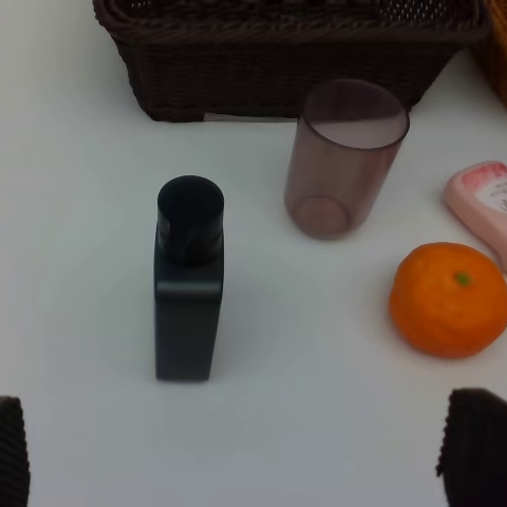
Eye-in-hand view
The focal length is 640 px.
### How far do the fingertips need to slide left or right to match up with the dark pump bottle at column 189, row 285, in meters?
left by 0.015 meters

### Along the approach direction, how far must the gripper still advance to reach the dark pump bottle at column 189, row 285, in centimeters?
16.5 centimeters

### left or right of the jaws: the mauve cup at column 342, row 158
right

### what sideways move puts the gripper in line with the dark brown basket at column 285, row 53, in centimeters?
right by 5.0 centimeters

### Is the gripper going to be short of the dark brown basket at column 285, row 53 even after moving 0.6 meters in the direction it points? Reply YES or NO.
NO

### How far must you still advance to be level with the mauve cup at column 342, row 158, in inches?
10.9 inches

